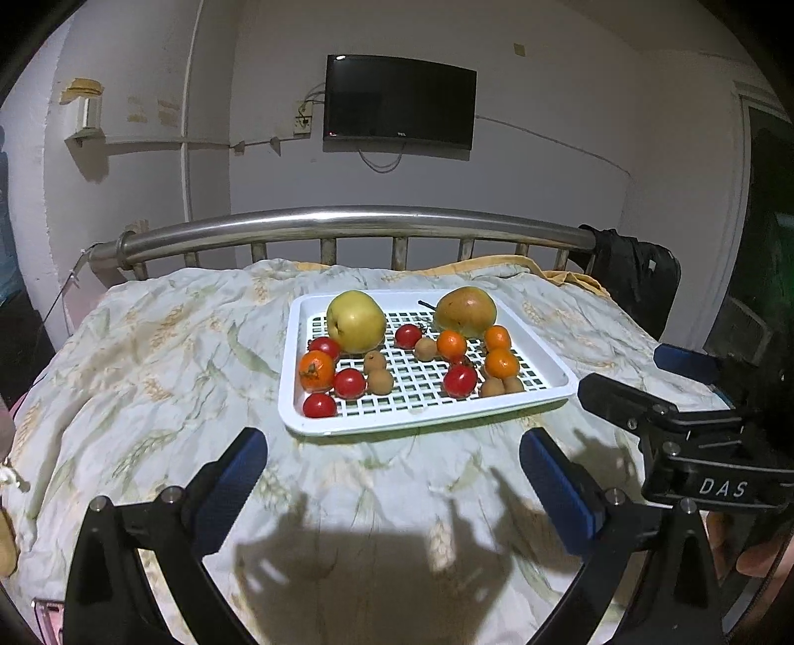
Quick one: the reddish-green mango or the wall-mounted television, which is farther out from the camera? Answer in a sentence.
Of the wall-mounted television and the reddish-green mango, the one farther from the camera is the wall-mounted television.

What's the distance to the steel rail from the camera position? Answer in a sentence.
The steel rail lies at roughly 20 inches from the camera.

Wider than 4 inches? I mean the yellow-green apple. Write 1 for yes and 0 for no.
0

How far is the yellow-green apple from where the picture was taken? Answer in a sentence.
From where the picture was taken, the yellow-green apple is about 13 inches away.

